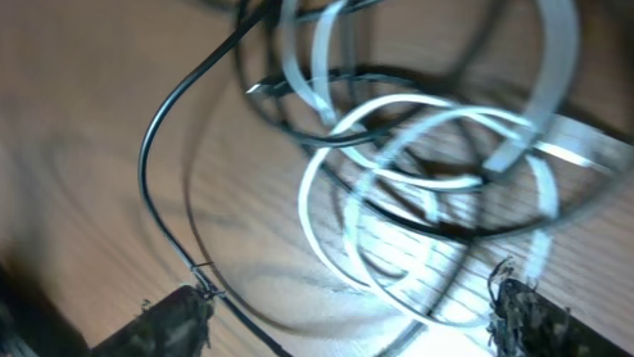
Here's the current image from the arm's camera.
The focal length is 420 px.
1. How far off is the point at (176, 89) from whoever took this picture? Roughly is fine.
I'd estimate 249 millimetres.
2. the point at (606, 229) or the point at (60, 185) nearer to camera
Looks like the point at (606, 229).
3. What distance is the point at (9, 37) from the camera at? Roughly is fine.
Somewhere near 343 millimetres.
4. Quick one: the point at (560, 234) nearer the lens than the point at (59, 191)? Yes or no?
yes
